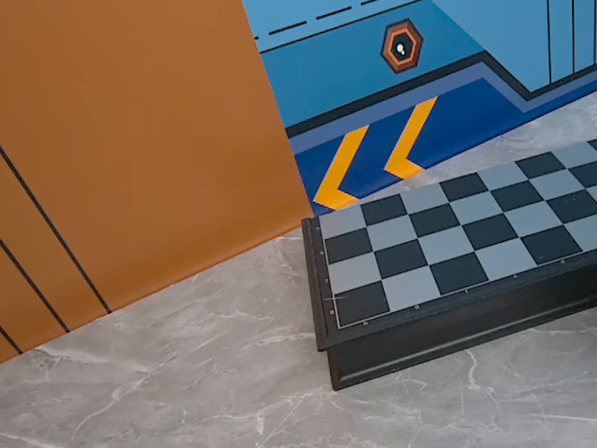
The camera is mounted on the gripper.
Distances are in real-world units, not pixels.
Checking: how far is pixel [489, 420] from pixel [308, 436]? roughly 0.118 m
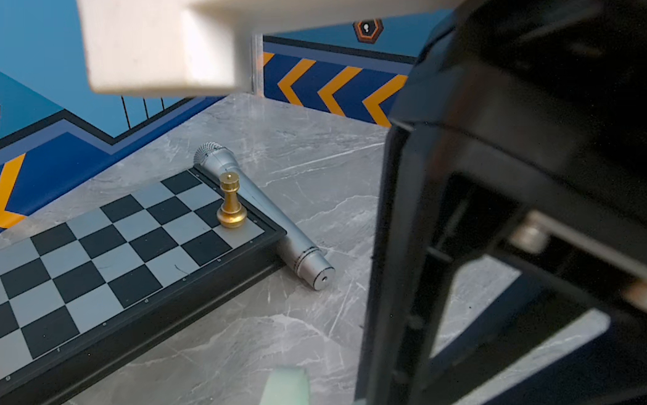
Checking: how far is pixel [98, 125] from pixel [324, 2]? roughly 0.551 m
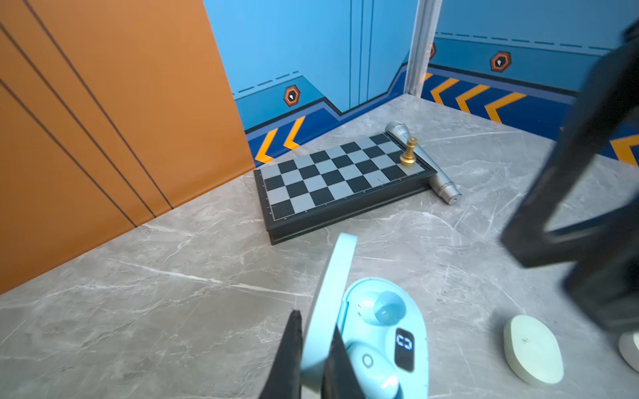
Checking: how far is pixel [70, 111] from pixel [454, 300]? roughly 0.594 m
